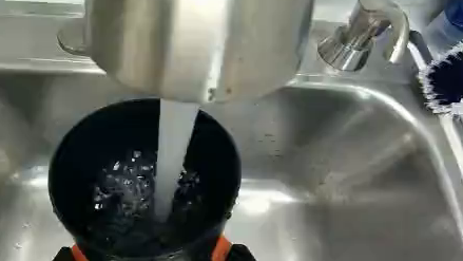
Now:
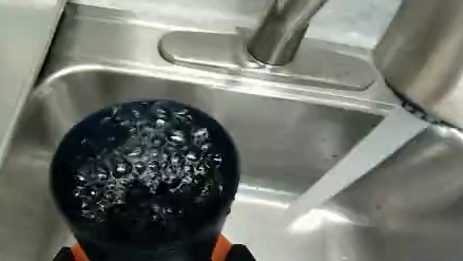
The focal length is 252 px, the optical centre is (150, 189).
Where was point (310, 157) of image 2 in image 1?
[249, 140]
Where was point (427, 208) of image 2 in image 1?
[365, 179]
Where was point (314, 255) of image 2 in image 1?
[265, 238]
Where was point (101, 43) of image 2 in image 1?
out of view
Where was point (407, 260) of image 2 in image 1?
[352, 234]
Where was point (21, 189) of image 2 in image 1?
out of view
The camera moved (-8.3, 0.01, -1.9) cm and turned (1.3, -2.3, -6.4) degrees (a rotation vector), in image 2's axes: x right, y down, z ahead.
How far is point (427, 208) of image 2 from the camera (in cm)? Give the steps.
In image 1: (365, 179)
Lens distortion: too large to triangulate
Estimated depth ≈ 33.5 cm
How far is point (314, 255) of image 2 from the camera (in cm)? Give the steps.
In image 1: (265, 238)
Lens distortion: small
With the camera's turn undone = (265, 238) rotated by (-1.3, 2.3, 6.4) degrees = (271, 258)
Disparity in x = 271 − 314 = -43 px
Pixels from centre = 271 − 150 = 121 px
Depth = (focal length × move right − pixels from centre × move ahead) ÷ disparity = (252 × (-8.3) − 121 × (-1.9)) ÷ (-43) = (-2091.6 − (-229.9)) ÷ (-43) = -1861.7 ÷ (-43) = 43.3 cm
